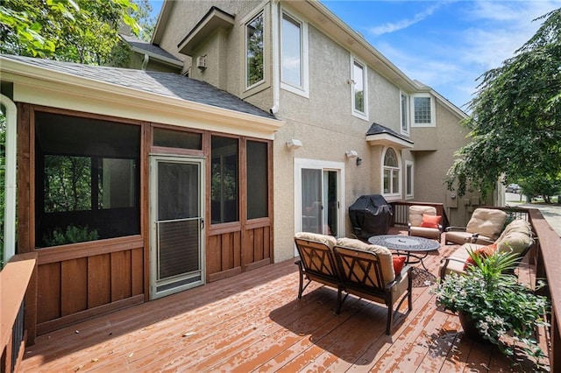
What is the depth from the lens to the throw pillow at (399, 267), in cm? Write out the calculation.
Edges: (395, 255), (395, 276)
Actual span across the view: about 27.9 cm
Span in pixels = 276 - 255 = 21 px
Focal length: about 250 px
Distance from the camera = focal length * actual span / span in pixels = 250 * 27.9 / 21 = 332.1 cm
